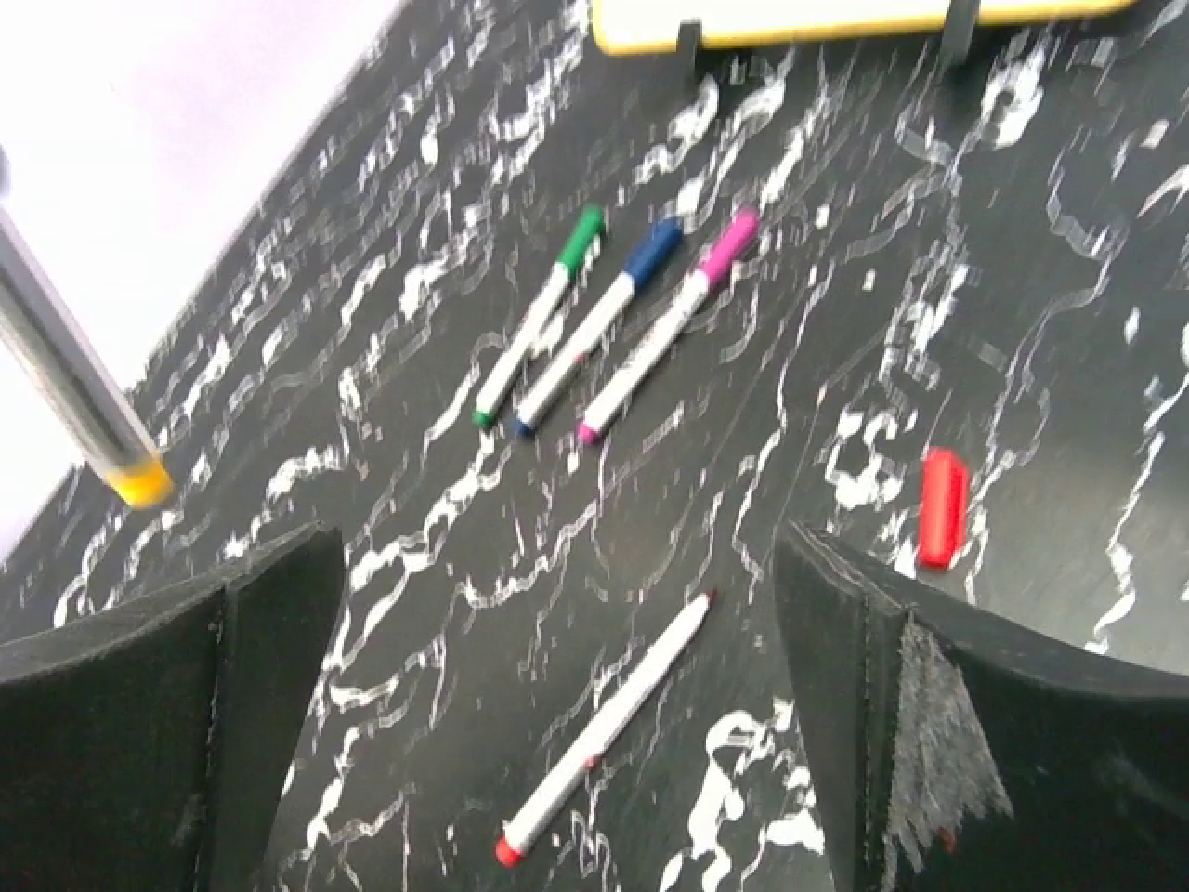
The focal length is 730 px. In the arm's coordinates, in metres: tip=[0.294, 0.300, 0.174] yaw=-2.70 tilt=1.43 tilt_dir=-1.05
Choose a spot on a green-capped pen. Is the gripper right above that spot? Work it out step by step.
Green-capped pen: at (541, 313)
Where the gripper would land: (767, 689)
Gap right in the image ≈ -0.096 m
Gap up in the image ≈ 0.211 m
Image right, in the arm's axes = (cos(yaw), sin(yaw)) = (cos(-2.70), sin(-2.70)) = (-0.904, -0.427)
Image up, in the arm's axes = (-sin(yaw), cos(yaw)) = (0.427, -0.904)
Move = gap right × image right + gap up × image up = -0.096 × (-0.904, -0.427) + 0.211 × (0.427, -0.904) = (0.177, -0.150) m
Target = tip + move = (0.294, 0.300) + (0.177, -0.150) = (0.471, 0.150) m
Distance to move = √(0.177² + (-0.150)²) = 0.232 m
Lined up (within 0.02 m)? 0.232 ≥ 0.02, so no
